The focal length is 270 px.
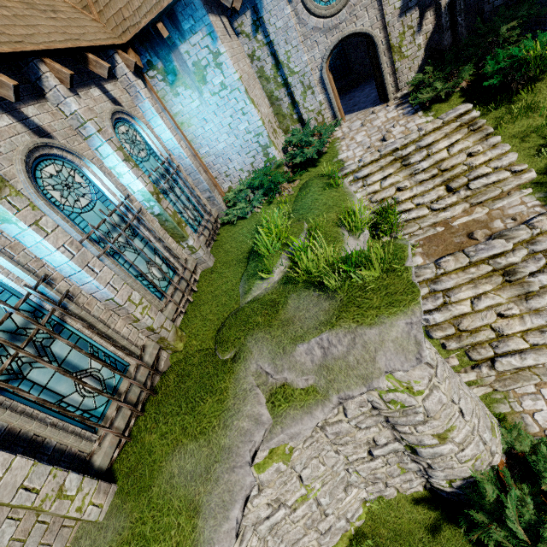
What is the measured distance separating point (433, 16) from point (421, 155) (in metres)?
5.45

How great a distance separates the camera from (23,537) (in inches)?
137

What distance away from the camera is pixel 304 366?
14.9 ft

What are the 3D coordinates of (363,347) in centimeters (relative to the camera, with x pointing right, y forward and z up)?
(142, 430, -116)

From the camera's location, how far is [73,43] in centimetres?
632

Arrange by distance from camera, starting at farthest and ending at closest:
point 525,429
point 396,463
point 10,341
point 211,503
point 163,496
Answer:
point 525,429 > point 396,463 > point 10,341 > point 163,496 > point 211,503

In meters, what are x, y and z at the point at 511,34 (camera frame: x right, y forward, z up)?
(7.08, 8.14, 7.11)

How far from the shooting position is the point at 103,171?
6.50m

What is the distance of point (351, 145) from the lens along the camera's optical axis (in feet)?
34.6

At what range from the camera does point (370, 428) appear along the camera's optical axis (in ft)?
15.6

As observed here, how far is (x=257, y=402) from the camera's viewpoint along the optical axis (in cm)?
449

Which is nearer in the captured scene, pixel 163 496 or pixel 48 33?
pixel 163 496

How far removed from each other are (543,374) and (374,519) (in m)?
4.79

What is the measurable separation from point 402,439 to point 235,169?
9.92 m

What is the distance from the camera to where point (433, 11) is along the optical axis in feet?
31.5

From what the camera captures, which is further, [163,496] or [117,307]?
[117,307]

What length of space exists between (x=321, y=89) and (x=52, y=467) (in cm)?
1359

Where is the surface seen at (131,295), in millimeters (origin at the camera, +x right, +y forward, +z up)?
(-2896, 5566, -444)

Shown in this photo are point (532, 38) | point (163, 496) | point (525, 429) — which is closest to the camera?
point (163, 496)

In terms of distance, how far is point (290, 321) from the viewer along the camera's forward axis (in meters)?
5.12

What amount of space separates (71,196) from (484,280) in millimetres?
9708

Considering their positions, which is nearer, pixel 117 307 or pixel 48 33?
pixel 117 307

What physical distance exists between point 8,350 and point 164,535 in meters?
3.36
